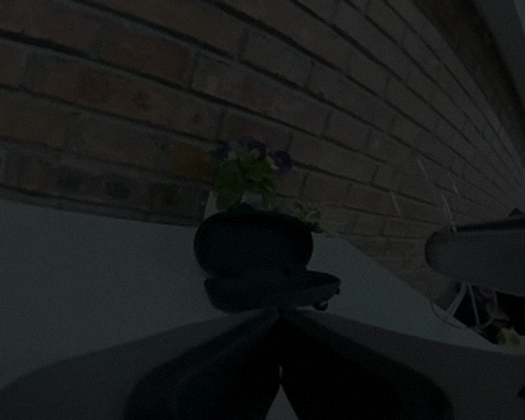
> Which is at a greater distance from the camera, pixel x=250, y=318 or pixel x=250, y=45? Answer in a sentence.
From the camera's viewpoint, the farther of pixel x=250, y=318 and pixel x=250, y=45 is pixel x=250, y=45.
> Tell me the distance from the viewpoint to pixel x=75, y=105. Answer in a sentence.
In camera coordinates, pixel x=75, y=105 has a depth of 0.269 m.
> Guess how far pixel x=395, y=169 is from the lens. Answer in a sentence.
The z-distance from the camera to pixel x=395, y=169 is 0.589 m.
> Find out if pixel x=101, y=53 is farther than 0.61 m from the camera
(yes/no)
No
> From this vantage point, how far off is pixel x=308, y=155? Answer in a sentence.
By my estimate, pixel x=308, y=155 is 0.454 m from the camera.
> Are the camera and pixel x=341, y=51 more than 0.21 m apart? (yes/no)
Yes
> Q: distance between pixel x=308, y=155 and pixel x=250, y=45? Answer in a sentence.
Pixel x=308, y=155 and pixel x=250, y=45 are 0.205 m apart.
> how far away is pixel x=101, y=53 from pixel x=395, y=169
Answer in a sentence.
The estimated distance from pixel x=101, y=53 to pixel x=395, y=169 is 0.608 m.
